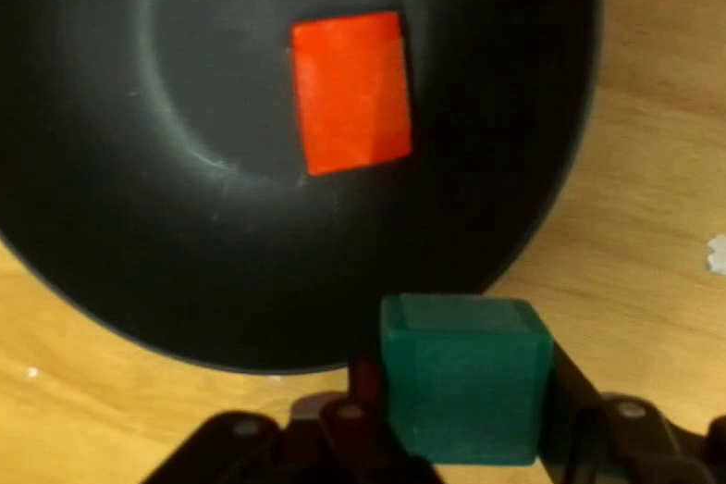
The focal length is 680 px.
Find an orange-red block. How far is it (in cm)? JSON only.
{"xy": [353, 93], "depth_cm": 22.7}
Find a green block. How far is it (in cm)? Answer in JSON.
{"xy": [467, 392], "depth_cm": 14.2}
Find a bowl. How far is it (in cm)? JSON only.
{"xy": [92, 244], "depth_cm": 22.4}
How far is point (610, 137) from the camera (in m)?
0.23
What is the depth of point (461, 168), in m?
0.22
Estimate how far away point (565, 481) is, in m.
0.14
